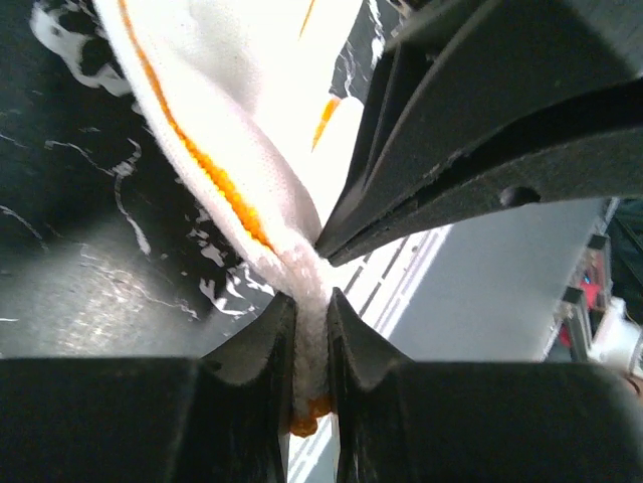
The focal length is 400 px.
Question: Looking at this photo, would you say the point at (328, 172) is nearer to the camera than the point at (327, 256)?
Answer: No

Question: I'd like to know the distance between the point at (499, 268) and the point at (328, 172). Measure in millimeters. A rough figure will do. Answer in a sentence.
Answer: The vector from the point at (499, 268) to the point at (328, 172) has a length of 322 mm.

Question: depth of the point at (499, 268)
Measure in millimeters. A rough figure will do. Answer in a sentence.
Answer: Along the camera's viewing axis, the point at (499, 268) is 455 mm out.

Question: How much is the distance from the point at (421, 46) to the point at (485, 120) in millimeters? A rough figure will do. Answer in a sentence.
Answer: From the point at (421, 46) to the point at (485, 120) it is 46 mm.

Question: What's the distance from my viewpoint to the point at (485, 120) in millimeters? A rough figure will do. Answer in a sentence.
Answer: Along the camera's viewing axis, the point at (485, 120) is 78 mm out.

